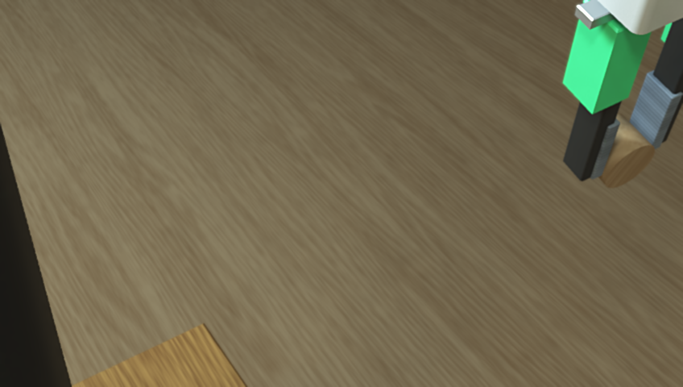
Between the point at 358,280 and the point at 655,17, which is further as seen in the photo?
the point at 358,280

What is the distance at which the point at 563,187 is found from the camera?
1915 millimetres

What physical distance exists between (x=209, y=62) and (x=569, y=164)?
1.906m

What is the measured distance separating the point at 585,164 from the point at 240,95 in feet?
5.833

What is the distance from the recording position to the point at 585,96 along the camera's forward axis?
0.394 metres

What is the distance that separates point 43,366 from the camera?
0.190 m

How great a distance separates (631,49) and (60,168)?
1.750m

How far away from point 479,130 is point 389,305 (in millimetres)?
609

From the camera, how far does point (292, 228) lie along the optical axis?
71.08 inches

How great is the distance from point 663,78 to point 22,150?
5.918 feet

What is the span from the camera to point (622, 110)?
7.000 feet

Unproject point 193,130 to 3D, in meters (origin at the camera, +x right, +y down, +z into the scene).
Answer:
(-0.359, -0.153, 2.052)

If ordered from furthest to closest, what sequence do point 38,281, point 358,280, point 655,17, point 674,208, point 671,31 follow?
point 674,208 > point 358,280 > point 671,31 > point 655,17 > point 38,281

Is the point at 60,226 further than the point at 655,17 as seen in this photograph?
Yes

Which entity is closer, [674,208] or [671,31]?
[671,31]

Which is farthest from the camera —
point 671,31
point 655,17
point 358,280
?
point 358,280

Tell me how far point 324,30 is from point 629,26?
2099 mm

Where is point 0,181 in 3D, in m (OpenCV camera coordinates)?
(-0.065, -0.002, 0.160)

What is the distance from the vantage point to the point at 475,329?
161.0cm

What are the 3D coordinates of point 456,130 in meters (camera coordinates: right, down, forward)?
(0.280, -0.155, 2.066)

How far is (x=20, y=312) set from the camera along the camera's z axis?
0.176 meters

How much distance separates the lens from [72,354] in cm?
155.5

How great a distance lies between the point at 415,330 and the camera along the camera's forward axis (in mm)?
1607
